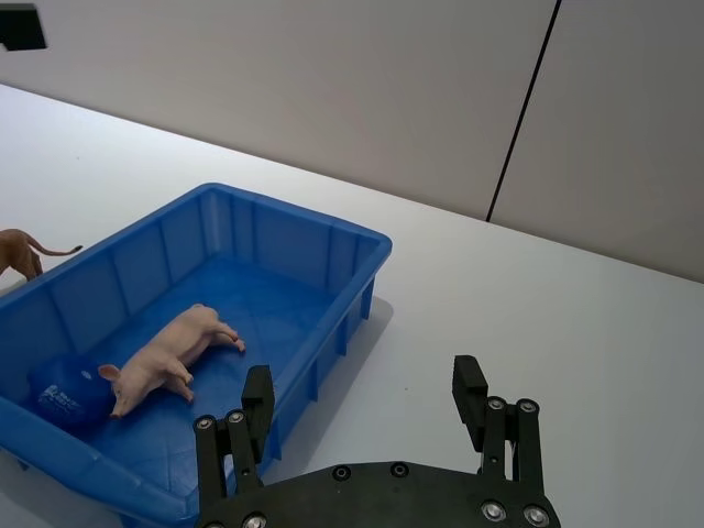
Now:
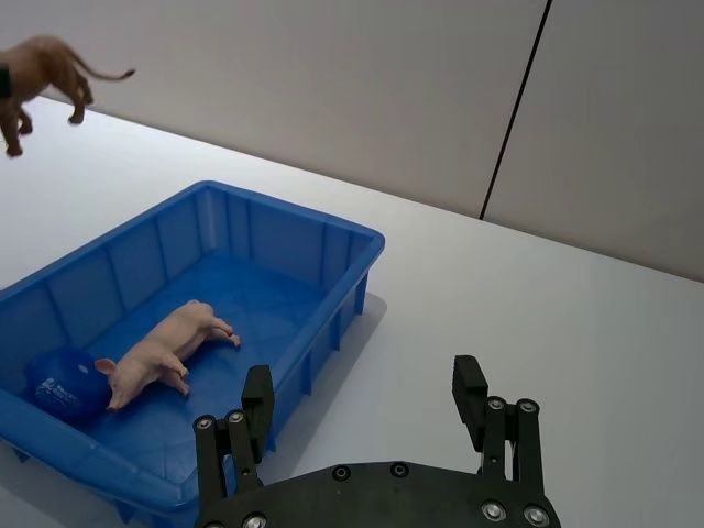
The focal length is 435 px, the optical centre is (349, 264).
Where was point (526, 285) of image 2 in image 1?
[534, 289]
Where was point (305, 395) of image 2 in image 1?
[311, 401]
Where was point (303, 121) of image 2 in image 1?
[307, 122]
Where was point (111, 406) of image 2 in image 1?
[115, 413]
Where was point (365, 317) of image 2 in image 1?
[372, 321]
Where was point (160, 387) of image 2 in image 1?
[164, 393]
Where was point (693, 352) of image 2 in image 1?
out of view
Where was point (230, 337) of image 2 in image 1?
[235, 342]
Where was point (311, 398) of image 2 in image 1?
[318, 404]
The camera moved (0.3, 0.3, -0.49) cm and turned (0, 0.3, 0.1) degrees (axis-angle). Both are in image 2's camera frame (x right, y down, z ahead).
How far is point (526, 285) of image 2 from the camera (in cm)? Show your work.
In image 1: (534, 289)
Lens distortion: small
With the camera's turn undone = (534, 289) rotated by (0, -0.3, -0.1) degrees = (531, 289)
Parallax in x = 531 − 526 = 5 px, too small to triangulate
Depth ≈ 43.1 cm
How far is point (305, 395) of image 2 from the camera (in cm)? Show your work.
In image 1: (311, 401)
Lens distortion: small
With the camera's turn undone = (311, 401) rotated by (0, -0.3, -0.1) degrees = (309, 401)
Parallax in y = 401 − 395 = 6 px, too small to triangulate
Depth ≈ 29.9 cm
